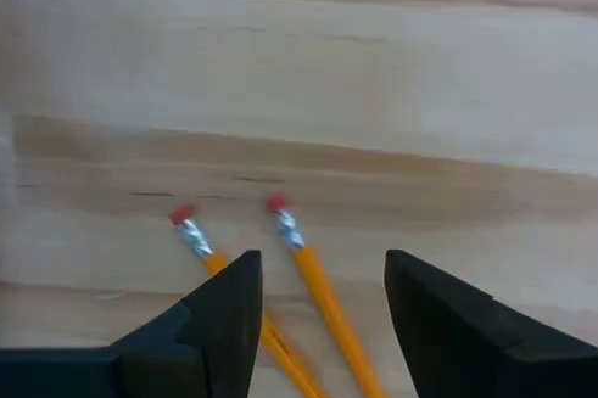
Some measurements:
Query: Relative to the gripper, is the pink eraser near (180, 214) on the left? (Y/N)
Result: Y
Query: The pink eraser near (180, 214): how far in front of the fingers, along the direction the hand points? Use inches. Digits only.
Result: 1.8
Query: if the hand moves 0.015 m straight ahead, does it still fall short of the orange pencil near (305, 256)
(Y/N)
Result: Y
